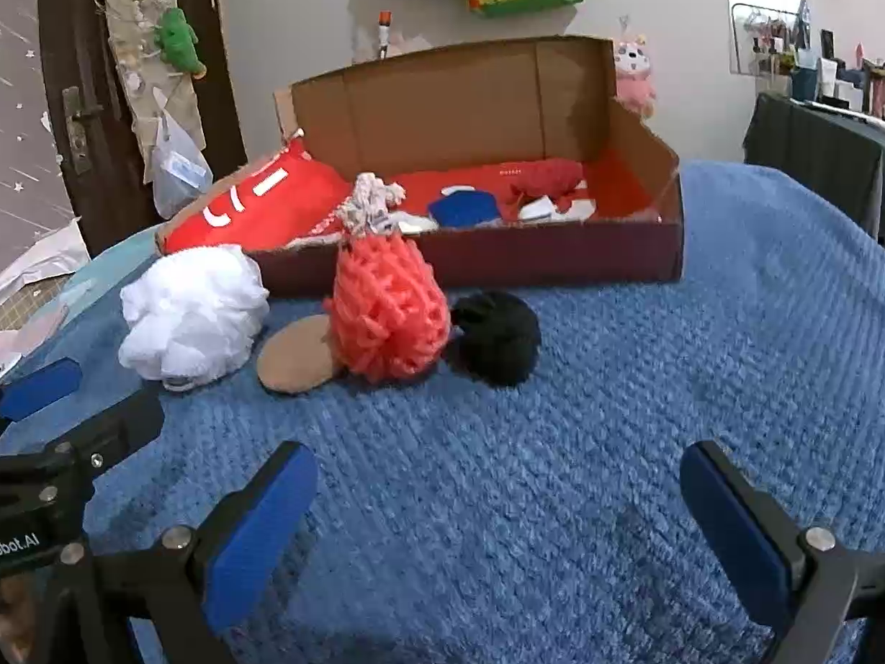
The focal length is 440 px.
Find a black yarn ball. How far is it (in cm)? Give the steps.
Pixel: (497, 346)
Endpoints: (495, 291), (497, 384)
Apparent size = √((497 − 495)² + (384 − 291)²) = 93 px
Actual size ≈ 4.1 cm
Distance from the camera = focal length × actual size / apparent size = 440 × 4.1 / 93 = 19.4 cm
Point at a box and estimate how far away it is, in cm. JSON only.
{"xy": [501, 99], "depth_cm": 42.0}
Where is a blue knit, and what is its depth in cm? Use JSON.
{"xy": [497, 574], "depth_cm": 11.6}
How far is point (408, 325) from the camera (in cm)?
16.9
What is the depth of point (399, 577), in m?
0.12
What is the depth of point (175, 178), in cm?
98.9
